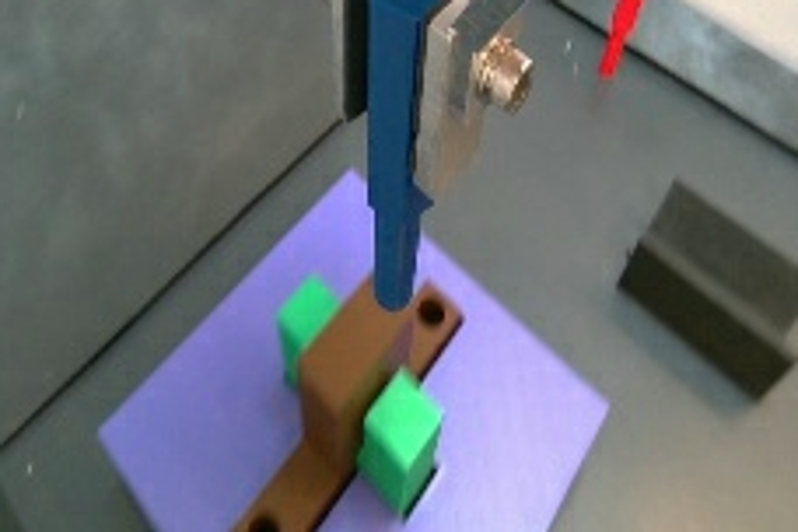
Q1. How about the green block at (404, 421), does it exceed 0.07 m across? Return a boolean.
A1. false

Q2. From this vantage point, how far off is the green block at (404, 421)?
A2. 286 mm

